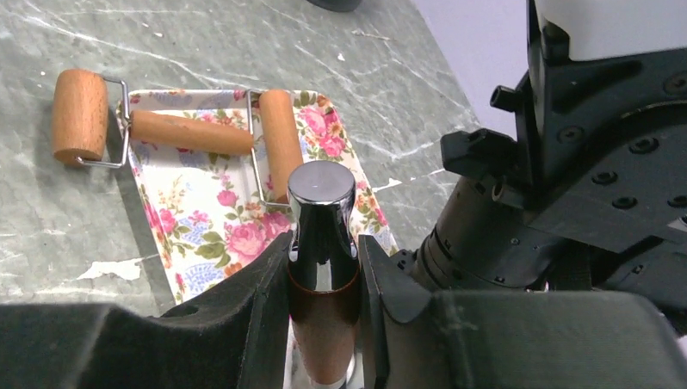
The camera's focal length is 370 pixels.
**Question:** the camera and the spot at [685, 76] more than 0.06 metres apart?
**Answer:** Yep

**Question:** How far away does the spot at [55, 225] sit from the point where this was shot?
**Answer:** 0.230 metres from the camera.

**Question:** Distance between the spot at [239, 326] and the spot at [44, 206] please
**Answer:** Around 0.234 metres.

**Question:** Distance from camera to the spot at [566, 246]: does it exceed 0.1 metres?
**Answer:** Yep

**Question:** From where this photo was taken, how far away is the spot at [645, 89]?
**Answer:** That's 0.091 metres.

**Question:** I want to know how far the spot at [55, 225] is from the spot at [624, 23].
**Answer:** That's roughly 0.289 metres.

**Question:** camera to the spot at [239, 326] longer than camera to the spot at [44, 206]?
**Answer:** Nope

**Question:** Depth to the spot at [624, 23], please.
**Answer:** 0.080 metres, roughly.

